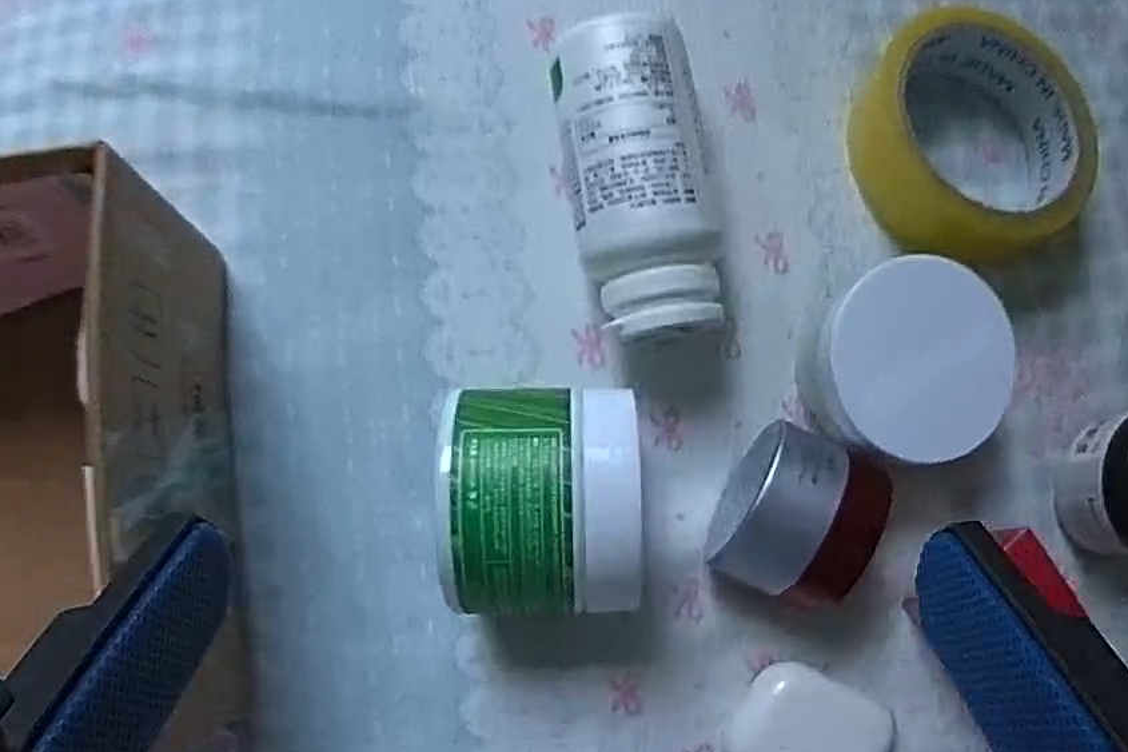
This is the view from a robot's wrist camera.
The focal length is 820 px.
- A crop window is centered on the white-lidded jar at (916, 376). To re-center it on the white pill bottle at (638, 170), which way should it slide, left or right?
- left
- To touch the yellow tape roll and then the green jar at (537, 498), should the gripper travel to the right or left?
- left
- Would a gripper moving from the yellow tape roll to the green jar at (537, 498) need to go rightward in the frame?
- no
- To make 'the yellow tape roll is ___ the camera than the green jar at (537, 498)' false, which would you put in the blank, closer to or farther from?
- closer to
